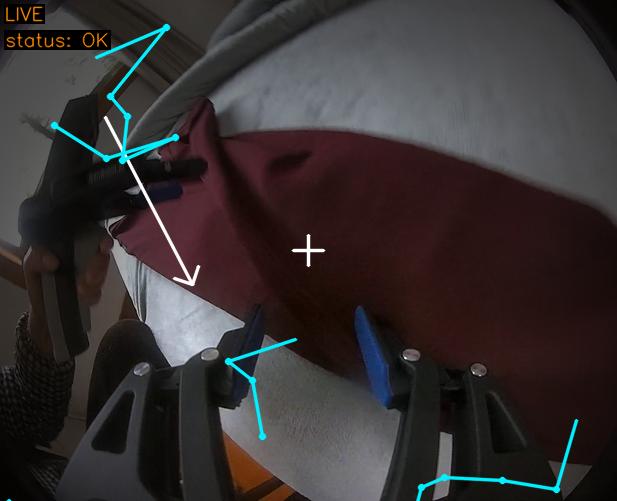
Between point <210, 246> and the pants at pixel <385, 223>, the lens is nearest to the pants at pixel <385, 223>.
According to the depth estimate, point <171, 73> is 89.1 cm from the camera.
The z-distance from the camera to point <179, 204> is 31.9 cm.
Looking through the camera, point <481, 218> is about 11.9 cm away.
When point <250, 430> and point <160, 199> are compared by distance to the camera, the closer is point <250, 430>.
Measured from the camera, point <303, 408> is 14.5 cm away.
